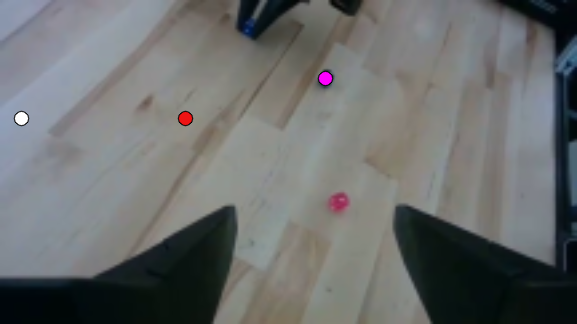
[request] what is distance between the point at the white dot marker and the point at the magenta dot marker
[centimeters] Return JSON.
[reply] {"answer_cm": 28.5}
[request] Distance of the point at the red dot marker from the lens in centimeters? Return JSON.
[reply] {"answer_cm": 27.9}
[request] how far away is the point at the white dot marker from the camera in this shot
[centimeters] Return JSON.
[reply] {"answer_cm": 24.6}
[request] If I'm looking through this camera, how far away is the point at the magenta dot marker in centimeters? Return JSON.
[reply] {"answer_cm": 32.4}
